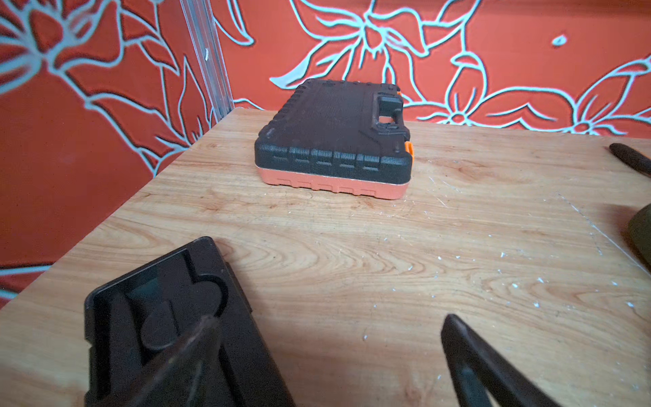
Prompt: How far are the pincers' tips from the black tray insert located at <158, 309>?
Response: 132 millimetres

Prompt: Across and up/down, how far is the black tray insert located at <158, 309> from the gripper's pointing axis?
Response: 116 millimetres left, 46 millimetres down

